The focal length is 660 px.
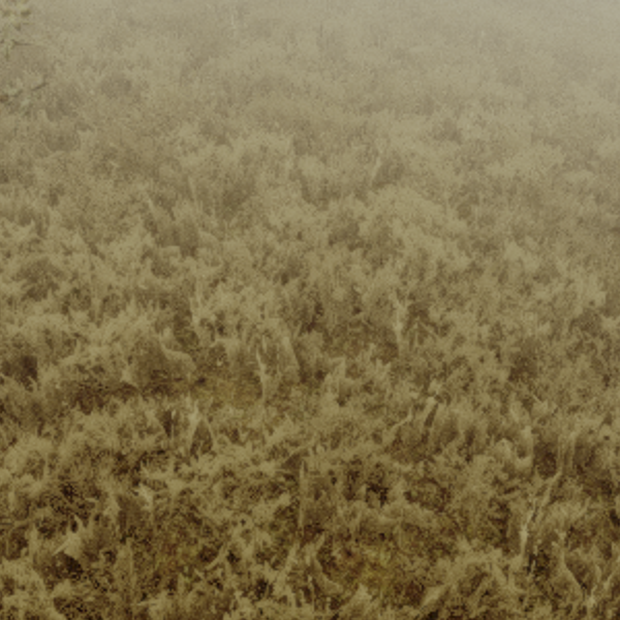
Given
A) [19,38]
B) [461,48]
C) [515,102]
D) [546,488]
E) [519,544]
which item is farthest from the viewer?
[461,48]

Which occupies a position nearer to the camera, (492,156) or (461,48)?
(492,156)

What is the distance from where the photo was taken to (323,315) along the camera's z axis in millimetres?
5051

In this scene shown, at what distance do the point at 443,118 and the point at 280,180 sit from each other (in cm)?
240

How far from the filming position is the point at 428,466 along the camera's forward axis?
4.03 metres

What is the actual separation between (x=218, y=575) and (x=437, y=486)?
4.69 feet

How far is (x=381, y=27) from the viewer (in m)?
9.89

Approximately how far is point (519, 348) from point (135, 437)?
106 inches

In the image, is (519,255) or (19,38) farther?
(19,38)

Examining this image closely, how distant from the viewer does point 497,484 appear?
3.57 metres

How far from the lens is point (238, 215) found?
602 centimetres

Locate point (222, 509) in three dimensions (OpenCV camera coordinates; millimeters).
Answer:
(-376, 922, 3251)

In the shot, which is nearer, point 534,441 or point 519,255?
point 534,441

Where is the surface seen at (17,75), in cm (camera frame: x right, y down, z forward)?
(-315, -262, 782)

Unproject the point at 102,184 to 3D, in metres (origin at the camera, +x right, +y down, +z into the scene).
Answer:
(-1.50, -0.95, 5.23)

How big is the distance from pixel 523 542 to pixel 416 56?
675cm

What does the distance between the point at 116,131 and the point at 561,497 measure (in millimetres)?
4394

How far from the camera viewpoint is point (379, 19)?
31.6 feet

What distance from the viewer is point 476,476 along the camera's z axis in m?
3.59

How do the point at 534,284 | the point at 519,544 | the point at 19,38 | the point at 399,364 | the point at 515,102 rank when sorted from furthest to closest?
the point at 515,102 > the point at 19,38 > the point at 534,284 > the point at 399,364 > the point at 519,544

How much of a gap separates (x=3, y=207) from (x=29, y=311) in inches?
56.5

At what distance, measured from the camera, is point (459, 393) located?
4.15 m

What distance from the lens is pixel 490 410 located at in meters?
3.93
